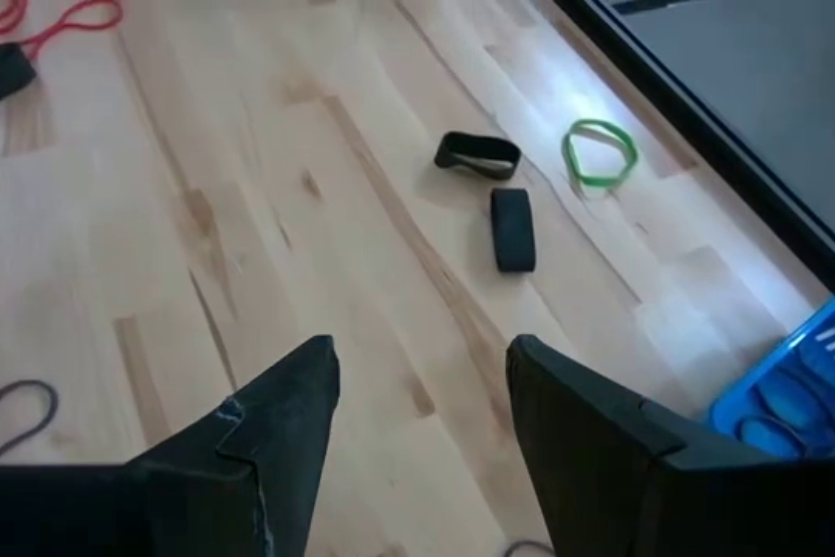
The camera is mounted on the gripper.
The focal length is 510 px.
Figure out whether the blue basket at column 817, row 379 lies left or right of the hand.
right
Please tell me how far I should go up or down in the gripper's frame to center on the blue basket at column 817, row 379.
100 mm down
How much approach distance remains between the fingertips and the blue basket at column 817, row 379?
148 mm
